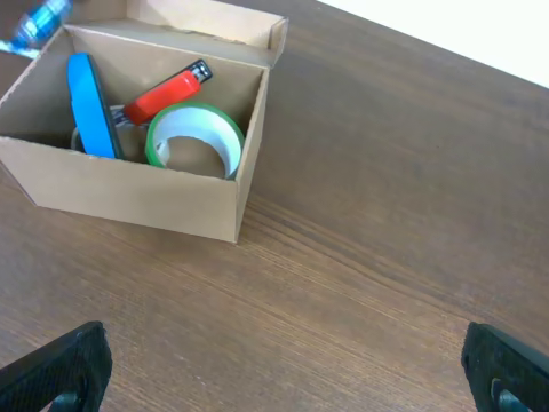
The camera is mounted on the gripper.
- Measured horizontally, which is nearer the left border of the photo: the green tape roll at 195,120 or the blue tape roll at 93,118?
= the blue tape roll
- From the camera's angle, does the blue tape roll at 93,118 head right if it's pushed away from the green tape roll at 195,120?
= no
